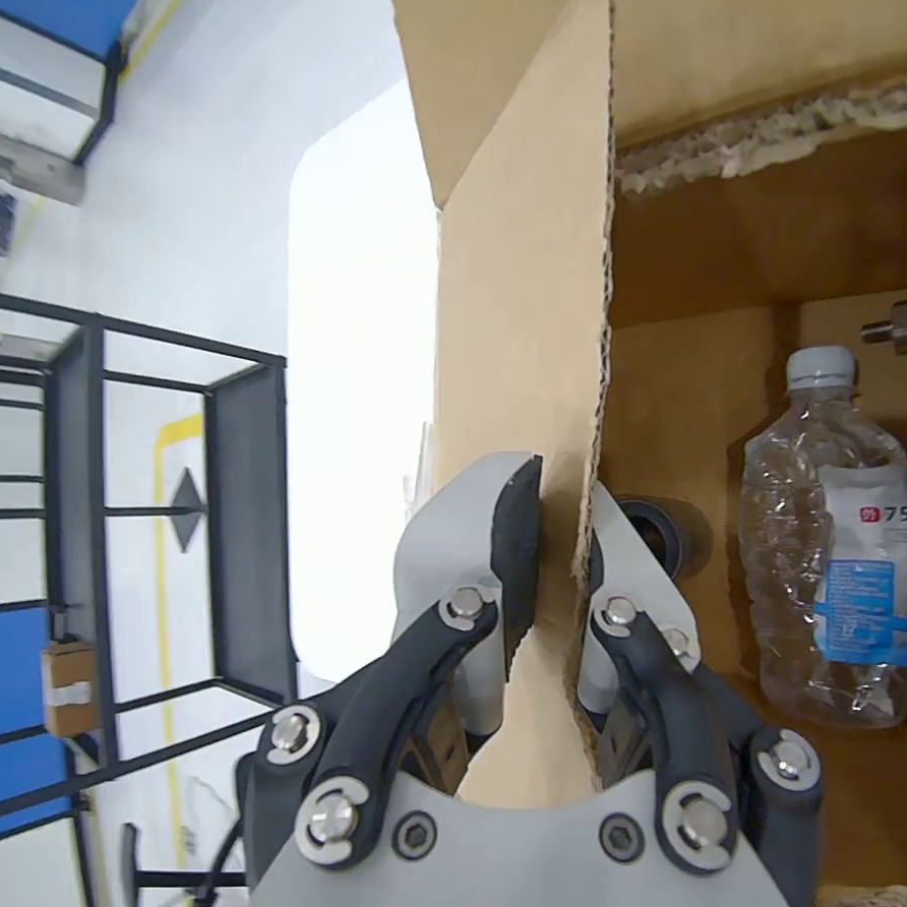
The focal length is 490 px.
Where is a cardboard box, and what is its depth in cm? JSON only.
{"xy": [71, 711], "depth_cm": 80.4}
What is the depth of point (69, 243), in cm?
313.4
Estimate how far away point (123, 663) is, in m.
2.508
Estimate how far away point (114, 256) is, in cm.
260.5
